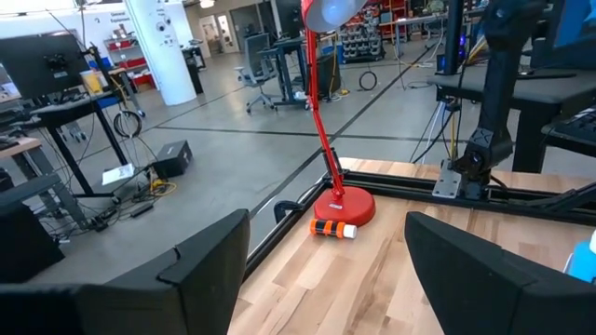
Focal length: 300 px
How far is the spot at pixel (381, 53) beyond the spot at pixel (14, 266) as seen from the camera? Reply in plain English.
Answer:
With the spot at pixel (14, 266) set to zero depth, the spot at pixel (381, 53) sits at 4.03 m.
does the spot at pixel (58, 256) sit closer to the lens than the spot at pixel (425, 88) does
Reply YES or NO.
Answer:
YES
Depth reading at the spot at pixel (341, 95)? Reply in plain English.
Answer:
Judging by eye, the spot at pixel (341, 95) is 4.68 m from the camera.
The spot at pixel (97, 149) — depth? Reply in plain English.
Answer:
In this image, the depth of the spot at pixel (97, 149) is roughly 4.11 m.
How much distance separates the camera from the spot at pixel (510, 38)? Reply in plain English.
Answer:
The spot at pixel (510, 38) has a depth from the camera of 0.48 m.
Can you measure the spot at pixel (425, 88) to the spot at pixel (14, 266)? Reply in plain English.
Answer:
The real-world distance between the spot at pixel (425, 88) and the spot at pixel (14, 266) is approximately 4.69 m.
